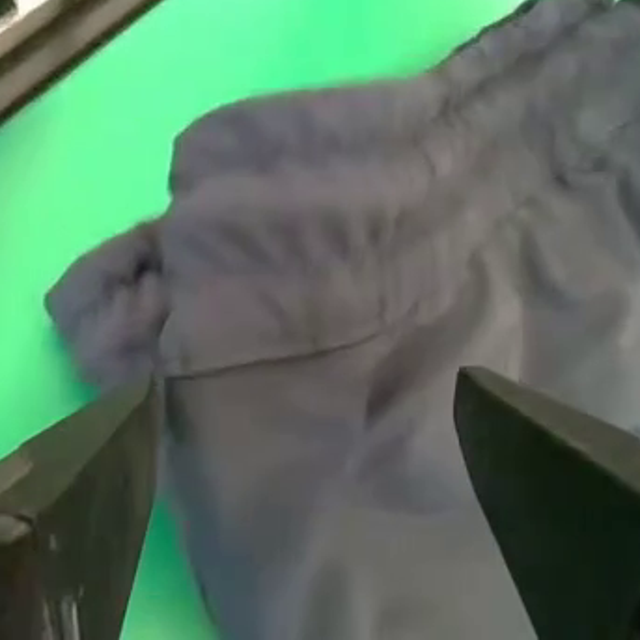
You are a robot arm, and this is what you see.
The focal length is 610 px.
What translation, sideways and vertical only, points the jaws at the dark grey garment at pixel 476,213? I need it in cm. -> right 5.5cm, then up 1.9cm
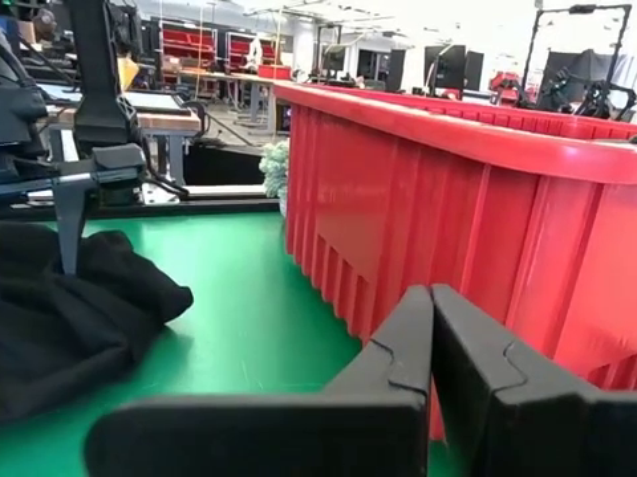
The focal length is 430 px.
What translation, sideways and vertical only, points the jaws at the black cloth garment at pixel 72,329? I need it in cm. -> left 23.6cm, then down 11.5cm
